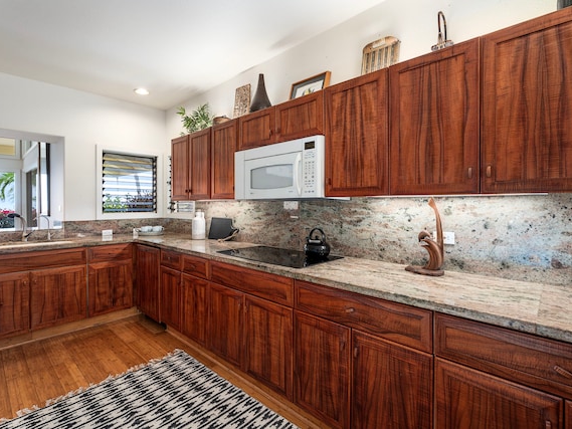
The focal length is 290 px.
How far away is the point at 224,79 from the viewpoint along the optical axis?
337 centimetres

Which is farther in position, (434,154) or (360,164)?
(360,164)

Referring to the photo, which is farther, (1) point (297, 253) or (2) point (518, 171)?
(1) point (297, 253)

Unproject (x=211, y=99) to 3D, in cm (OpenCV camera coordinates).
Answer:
(-92, -142, 362)

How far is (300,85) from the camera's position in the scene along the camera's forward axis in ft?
8.43

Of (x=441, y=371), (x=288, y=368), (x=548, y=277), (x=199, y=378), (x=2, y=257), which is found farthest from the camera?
(x=2, y=257)

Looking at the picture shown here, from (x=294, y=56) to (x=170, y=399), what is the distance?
116 inches

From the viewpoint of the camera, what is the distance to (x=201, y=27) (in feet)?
7.72

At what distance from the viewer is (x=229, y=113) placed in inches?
133

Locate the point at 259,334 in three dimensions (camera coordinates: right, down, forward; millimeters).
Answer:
(-177, 806, 1966)

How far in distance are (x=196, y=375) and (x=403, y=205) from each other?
203 centimetres

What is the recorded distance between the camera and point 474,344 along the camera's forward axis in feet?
3.65

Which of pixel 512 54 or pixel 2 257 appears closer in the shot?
pixel 512 54

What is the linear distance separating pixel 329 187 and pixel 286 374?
1220mm

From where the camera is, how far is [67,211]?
11.7 ft

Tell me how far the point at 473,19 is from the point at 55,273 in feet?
13.2

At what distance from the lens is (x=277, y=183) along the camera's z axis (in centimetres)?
223

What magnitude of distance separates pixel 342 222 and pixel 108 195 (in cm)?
326

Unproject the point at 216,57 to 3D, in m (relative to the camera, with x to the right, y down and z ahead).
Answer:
(-0.68, -1.53, 2.86)

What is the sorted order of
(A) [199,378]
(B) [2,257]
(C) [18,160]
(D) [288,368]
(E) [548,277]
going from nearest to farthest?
(E) [548,277], (D) [288,368], (A) [199,378], (B) [2,257], (C) [18,160]

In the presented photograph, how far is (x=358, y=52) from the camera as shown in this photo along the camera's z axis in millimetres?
2232

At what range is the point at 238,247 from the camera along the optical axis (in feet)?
9.12

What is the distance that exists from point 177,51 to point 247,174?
138 centimetres
